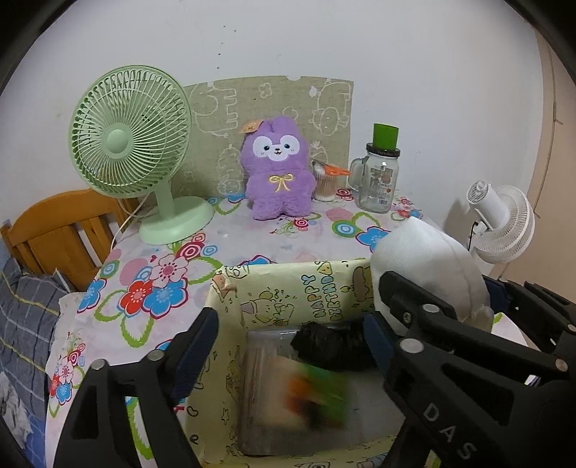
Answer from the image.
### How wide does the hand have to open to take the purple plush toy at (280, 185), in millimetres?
about 116 millimetres

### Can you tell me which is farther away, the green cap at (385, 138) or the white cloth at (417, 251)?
the green cap

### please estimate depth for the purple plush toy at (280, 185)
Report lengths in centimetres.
about 38.8 centimetres

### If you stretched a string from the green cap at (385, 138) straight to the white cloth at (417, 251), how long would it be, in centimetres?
about 34.8 centimetres

